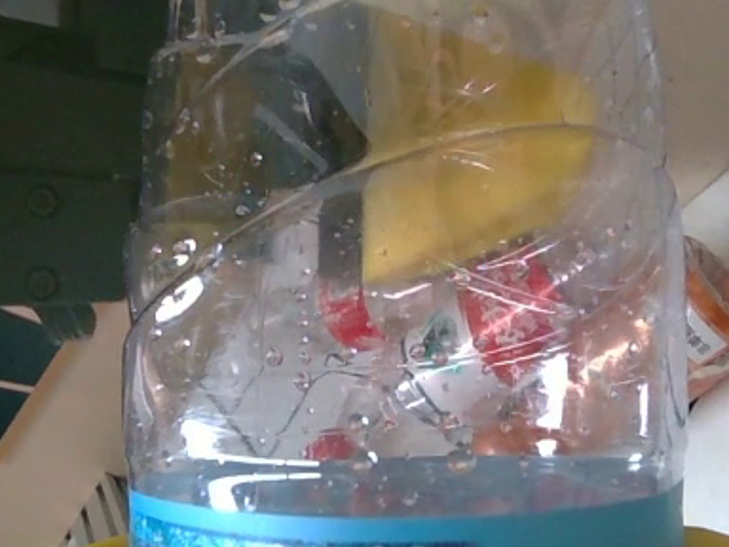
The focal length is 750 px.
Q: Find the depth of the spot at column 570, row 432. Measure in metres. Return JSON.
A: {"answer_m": 0.068}
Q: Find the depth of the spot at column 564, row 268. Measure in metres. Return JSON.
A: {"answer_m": 0.072}
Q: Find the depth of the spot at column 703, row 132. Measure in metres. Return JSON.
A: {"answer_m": 0.348}
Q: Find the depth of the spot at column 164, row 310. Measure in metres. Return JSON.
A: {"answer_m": 0.076}
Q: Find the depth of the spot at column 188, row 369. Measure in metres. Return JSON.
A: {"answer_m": 0.072}
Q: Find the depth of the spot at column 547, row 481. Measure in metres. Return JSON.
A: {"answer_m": 0.064}
